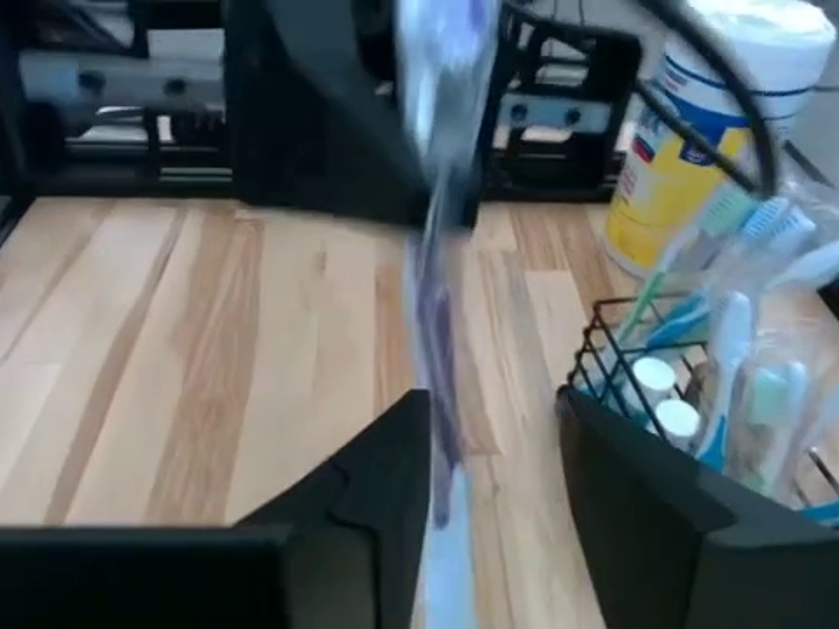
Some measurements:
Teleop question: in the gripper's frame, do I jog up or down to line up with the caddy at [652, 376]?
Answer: down
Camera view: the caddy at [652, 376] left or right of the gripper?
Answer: right
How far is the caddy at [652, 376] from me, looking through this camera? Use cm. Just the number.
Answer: 30.0
